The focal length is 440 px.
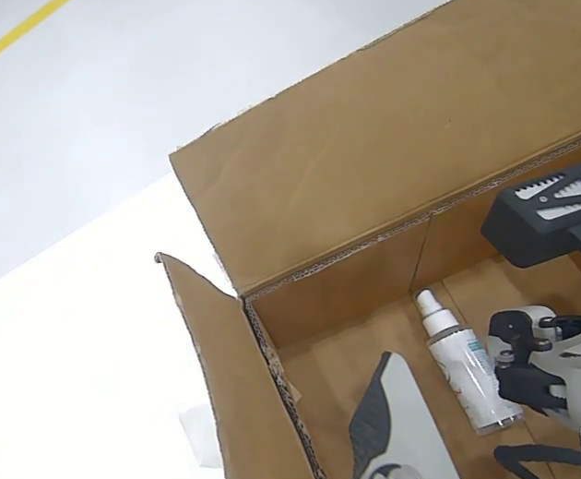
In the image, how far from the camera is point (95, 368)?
0.497 m

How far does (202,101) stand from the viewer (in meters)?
1.565

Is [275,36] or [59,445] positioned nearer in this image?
[59,445]

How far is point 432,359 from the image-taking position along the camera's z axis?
1.527 feet

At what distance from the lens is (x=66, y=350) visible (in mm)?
513

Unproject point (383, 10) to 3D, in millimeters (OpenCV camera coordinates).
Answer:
(269, -697, 1633)

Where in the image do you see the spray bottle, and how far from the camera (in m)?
(459, 361), 0.430 m

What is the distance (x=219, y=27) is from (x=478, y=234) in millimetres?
1532

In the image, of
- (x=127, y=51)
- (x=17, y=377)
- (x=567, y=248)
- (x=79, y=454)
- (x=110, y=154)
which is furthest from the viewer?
(x=127, y=51)

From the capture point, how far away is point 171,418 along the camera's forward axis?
46.0 centimetres

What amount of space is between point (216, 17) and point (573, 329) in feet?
5.666

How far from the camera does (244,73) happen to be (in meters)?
1.595

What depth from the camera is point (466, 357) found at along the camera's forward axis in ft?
1.408

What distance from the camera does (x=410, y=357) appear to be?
469 millimetres

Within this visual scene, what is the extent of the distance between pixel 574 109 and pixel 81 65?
1821mm

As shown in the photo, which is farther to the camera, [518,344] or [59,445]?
[59,445]

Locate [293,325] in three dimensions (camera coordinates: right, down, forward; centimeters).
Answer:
(0.5, 8.1, 43.3)

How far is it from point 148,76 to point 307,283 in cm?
152.7
